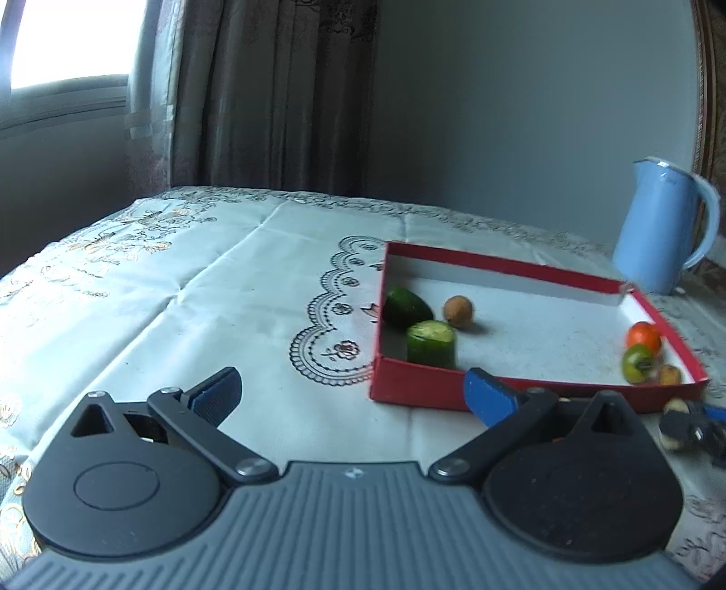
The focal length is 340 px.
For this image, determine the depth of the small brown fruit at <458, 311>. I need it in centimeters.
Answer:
About 25.7 cm
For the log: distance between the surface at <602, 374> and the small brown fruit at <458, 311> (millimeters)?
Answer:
About 143 mm
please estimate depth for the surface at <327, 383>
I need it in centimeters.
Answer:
About 20.3 cm
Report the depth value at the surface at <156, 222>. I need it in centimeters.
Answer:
About 43.5 cm
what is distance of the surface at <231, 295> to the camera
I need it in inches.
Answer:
About 11.0 in
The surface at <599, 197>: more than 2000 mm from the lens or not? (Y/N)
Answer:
N
